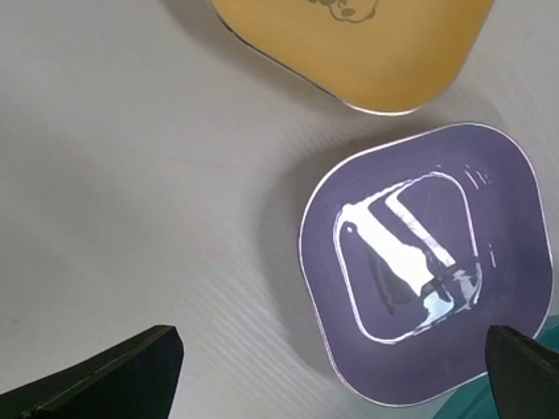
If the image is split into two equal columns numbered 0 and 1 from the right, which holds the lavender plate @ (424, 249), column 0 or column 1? column 0
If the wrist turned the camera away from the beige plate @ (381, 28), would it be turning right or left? left
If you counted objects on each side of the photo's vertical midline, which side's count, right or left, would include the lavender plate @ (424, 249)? right
